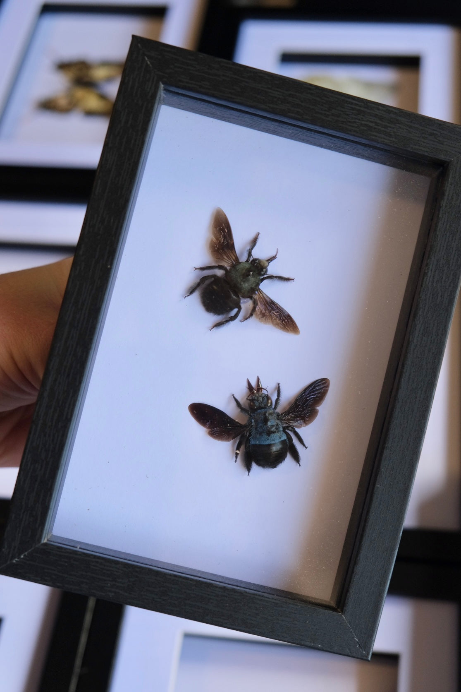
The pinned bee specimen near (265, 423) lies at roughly 247 mm from the camera.
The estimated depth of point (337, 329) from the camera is 246 mm.
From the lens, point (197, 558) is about 241 mm away.
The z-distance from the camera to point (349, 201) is 246 mm.
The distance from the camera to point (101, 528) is 238 mm.
